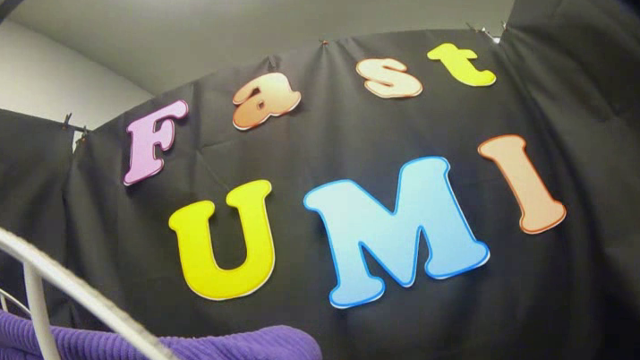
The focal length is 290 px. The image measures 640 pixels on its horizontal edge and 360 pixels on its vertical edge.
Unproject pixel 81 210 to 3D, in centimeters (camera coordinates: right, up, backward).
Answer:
(-84.2, -6.9, -76.1)

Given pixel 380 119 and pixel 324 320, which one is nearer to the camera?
pixel 324 320

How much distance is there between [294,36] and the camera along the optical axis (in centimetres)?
243.4

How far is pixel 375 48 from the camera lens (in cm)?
93.8

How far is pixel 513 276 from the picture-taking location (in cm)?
48.8

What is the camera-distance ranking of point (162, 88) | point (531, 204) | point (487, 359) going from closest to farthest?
point (487, 359), point (531, 204), point (162, 88)

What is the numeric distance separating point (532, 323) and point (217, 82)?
126.7cm

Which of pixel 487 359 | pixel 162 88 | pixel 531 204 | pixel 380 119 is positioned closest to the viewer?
pixel 487 359

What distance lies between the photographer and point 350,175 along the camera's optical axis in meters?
0.68

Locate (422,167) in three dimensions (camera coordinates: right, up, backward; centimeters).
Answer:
(24.3, 4.2, -65.4)

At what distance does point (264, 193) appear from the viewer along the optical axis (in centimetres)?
71.0

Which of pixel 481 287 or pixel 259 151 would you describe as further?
pixel 259 151

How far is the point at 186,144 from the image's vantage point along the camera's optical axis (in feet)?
2.81

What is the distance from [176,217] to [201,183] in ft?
0.43

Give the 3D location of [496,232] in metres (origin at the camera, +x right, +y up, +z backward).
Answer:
(0.393, -0.111, -0.543)

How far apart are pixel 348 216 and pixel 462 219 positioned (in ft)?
0.84

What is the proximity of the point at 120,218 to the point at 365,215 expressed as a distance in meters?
0.76

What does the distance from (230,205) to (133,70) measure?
2.53m

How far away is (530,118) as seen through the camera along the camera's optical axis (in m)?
0.69

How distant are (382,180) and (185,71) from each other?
268.4 cm

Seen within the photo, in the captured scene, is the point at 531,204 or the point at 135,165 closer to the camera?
the point at 531,204

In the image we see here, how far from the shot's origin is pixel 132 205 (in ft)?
2.54

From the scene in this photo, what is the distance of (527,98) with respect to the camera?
28.54 inches
